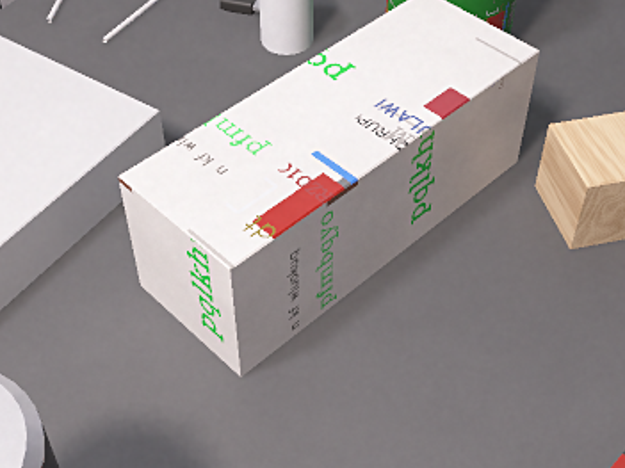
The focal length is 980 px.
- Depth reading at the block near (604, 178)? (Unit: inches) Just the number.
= 17.7
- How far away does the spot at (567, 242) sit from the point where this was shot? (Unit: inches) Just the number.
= 18.9
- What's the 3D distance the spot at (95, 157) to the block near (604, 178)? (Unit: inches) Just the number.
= 9.4
